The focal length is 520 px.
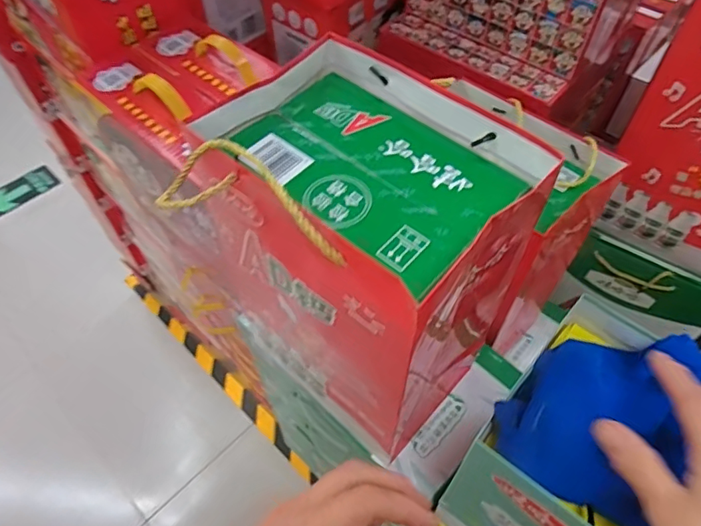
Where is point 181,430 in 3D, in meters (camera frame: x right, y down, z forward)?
(-0.550, 0.542, 1.675)

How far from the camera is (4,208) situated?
5.820 feet

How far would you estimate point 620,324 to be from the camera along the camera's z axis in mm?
420

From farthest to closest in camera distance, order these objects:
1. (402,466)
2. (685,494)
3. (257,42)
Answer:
(257,42)
(402,466)
(685,494)

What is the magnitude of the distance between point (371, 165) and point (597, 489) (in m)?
0.271

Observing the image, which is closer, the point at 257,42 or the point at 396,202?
the point at 396,202

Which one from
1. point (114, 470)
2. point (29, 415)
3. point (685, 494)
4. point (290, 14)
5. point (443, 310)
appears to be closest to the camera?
point (685, 494)

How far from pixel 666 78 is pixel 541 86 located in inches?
5.63

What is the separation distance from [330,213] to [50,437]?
1.526 m

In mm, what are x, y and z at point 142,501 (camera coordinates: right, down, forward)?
(-658, 751, 1637)

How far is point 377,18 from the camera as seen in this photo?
749mm

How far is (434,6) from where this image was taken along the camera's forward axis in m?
0.708

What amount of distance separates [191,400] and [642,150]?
146.1 centimetres

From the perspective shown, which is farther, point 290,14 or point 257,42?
point 257,42

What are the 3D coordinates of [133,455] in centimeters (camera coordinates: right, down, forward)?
(-68.4, 60.4, 162.9)

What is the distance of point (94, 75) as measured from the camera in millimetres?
615

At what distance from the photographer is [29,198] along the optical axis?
1810 mm

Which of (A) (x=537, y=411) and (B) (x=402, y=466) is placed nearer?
(A) (x=537, y=411)

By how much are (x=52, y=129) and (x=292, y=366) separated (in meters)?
0.806

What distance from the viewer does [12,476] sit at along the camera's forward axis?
4.847 ft

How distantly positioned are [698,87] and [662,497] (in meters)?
0.519

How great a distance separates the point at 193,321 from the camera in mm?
1412

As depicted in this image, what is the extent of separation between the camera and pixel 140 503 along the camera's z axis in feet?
5.357
